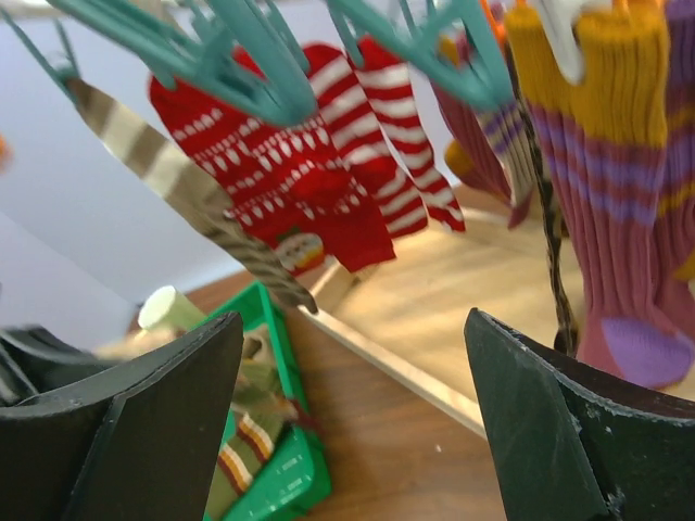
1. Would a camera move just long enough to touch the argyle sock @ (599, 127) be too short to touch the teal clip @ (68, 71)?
yes
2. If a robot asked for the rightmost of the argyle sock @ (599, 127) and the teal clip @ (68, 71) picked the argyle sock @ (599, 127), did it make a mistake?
no
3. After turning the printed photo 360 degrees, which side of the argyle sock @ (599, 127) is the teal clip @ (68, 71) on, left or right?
left
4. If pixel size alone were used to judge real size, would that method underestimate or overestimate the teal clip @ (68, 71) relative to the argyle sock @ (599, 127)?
underestimate
